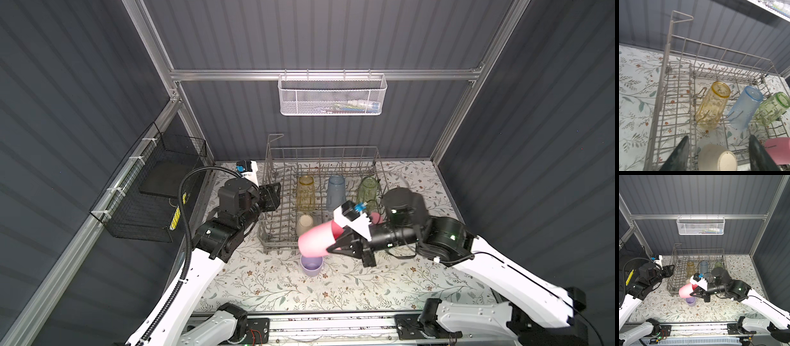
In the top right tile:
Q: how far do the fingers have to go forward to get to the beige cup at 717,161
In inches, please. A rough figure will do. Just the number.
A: 3
